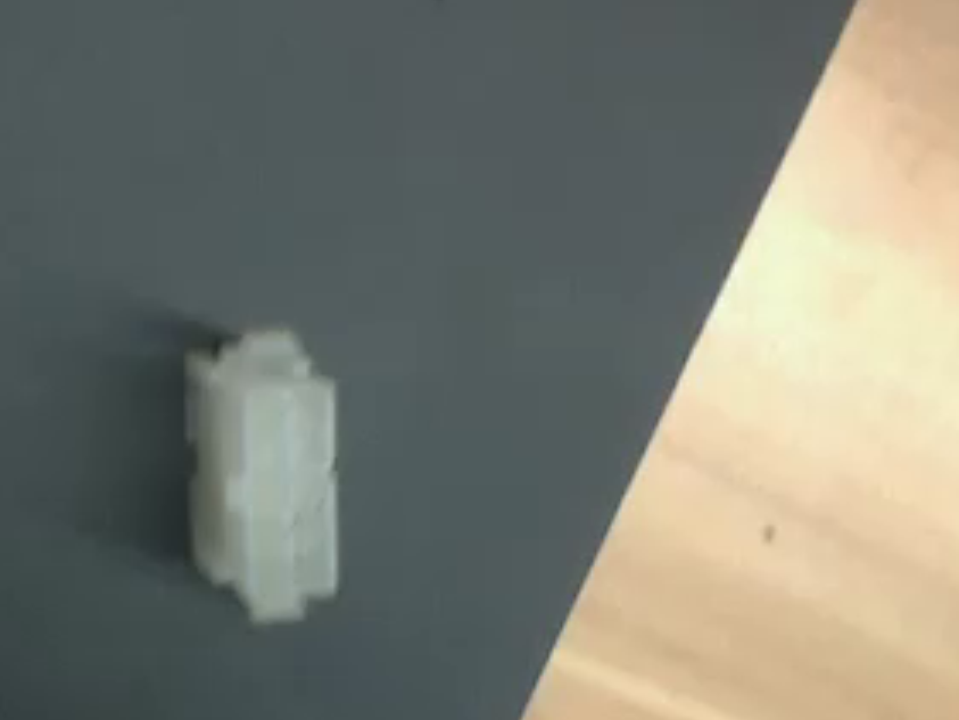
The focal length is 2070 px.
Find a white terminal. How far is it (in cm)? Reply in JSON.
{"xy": [257, 397], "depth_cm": 21.8}
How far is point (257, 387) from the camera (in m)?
0.219
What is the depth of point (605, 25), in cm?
23.9
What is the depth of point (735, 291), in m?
0.251
